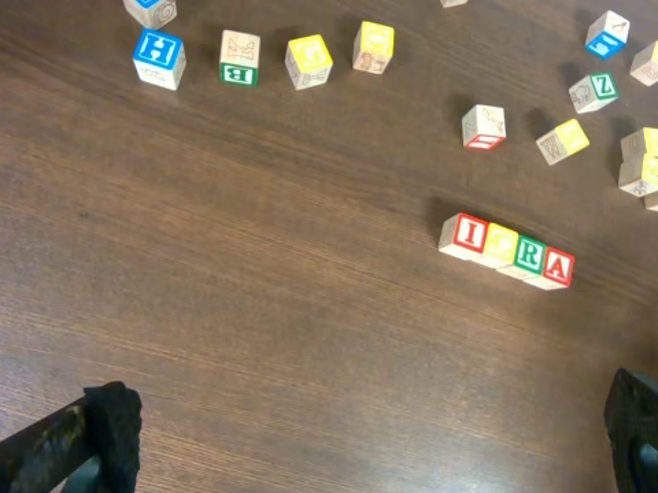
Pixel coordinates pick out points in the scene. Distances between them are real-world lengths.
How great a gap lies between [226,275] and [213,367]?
0.234ft

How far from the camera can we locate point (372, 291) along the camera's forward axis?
1.260 ft

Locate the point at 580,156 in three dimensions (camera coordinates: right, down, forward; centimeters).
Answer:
(27.1, -9.7, 46.0)

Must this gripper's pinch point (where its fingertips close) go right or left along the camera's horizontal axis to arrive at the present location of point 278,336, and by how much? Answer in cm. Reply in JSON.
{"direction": "left", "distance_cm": 4.5}

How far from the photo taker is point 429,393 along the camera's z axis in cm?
37.7

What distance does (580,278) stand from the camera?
43.0 centimetres

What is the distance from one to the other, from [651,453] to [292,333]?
0.303m

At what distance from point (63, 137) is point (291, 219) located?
0.186m

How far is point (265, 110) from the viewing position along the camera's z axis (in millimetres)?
396

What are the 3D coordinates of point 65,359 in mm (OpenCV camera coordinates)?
(-188, 81, 329)

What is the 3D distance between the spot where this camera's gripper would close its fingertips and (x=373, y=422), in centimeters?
29.2

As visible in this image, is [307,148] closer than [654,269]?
Yes

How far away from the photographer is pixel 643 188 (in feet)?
1.464

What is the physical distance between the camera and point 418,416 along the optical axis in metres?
0.371

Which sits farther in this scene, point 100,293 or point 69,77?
point 69,77

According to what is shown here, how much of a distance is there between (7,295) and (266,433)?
0.211 m

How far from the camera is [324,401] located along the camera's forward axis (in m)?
0.359

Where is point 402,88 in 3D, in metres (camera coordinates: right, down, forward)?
(0.072, -0.154, 0.430)

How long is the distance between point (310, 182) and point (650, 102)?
1.398 ft

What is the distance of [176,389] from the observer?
0.339 m

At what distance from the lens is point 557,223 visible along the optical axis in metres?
0.437

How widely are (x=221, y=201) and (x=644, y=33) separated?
548 millimetres

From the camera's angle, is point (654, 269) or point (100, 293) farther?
point (654, 269)

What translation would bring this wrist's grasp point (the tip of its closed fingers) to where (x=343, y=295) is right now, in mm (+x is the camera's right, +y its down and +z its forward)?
(7, 7, 283)

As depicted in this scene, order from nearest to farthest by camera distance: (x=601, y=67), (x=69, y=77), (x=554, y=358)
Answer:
(x=69, y=77)
(x=554, y=358)
(x=601, y=67)

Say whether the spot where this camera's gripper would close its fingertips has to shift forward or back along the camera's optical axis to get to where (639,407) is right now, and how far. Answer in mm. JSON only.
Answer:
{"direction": "back", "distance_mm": 19}

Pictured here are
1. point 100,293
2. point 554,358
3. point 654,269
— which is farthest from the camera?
point 654,269
